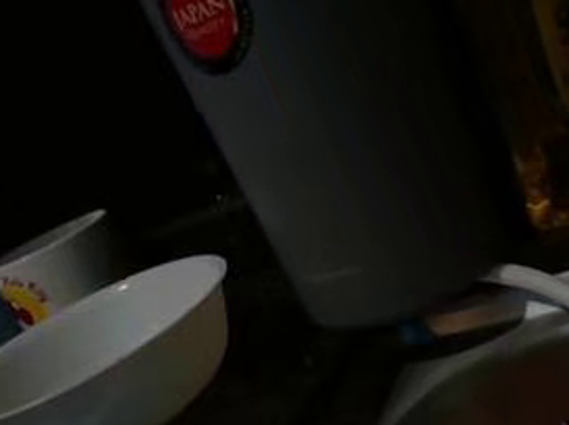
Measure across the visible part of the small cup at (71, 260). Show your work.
Real size ~ 7.7 cm
Edges: (4, 298), (110, 240)
Apparent size = sqrt((110 - 4)**2 + (298 - 240)**2) = 121 px
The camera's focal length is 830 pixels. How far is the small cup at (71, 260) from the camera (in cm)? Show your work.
Depth = focal length * real size / apparent size = 830 * 7.7 / 121 = 52.8 cm
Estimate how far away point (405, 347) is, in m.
0.43
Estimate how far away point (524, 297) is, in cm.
41.3
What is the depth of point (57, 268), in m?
0.54
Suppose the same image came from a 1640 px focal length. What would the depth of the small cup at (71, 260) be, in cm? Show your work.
Depth = focal length * real size / apparent size = 1640 * 7.7 / 121 = 104.4 cm
